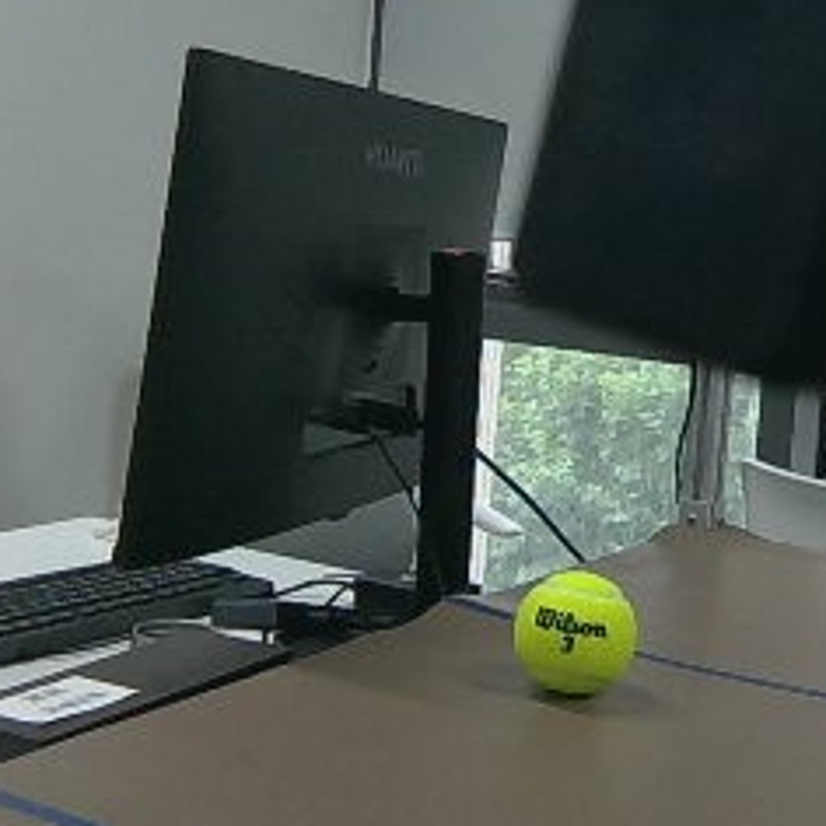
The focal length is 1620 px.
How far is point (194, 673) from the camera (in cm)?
100.1
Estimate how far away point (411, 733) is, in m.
0.824
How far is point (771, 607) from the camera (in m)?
1.148
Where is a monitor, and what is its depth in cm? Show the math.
Position in the image: (313, 330)
Opposite edges: (296, 526), (358, 89)
Apparent size = √((358 - 296)² + (526 - 89)²) = 441 px
Real size ≈ 31.2 cm
Distance from the camera = focal length × real size / apparent size = 1620 × 31.2 / 441 = 114.6 cm
